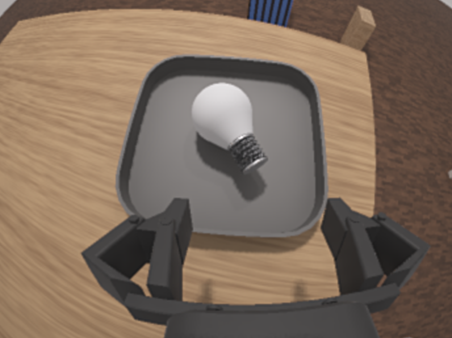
**Question:** how far ahead of the gripper tips is the bulb @ 229,123 along its axis
Report lengths in cm. Round it. Digits only.
**Answer:** 8

**Question:** Where does the bulb @ 229,123 sit, left or right, with respect to the gripper?
**Answer:** left

